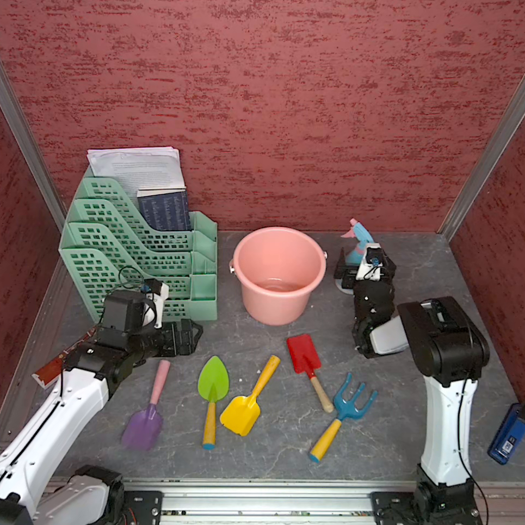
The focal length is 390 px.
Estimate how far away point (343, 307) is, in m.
1.069
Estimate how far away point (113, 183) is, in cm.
98.0
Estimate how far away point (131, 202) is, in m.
1.033
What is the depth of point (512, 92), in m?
0.922
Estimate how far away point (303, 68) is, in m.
0.868
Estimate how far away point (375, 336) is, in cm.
81.1
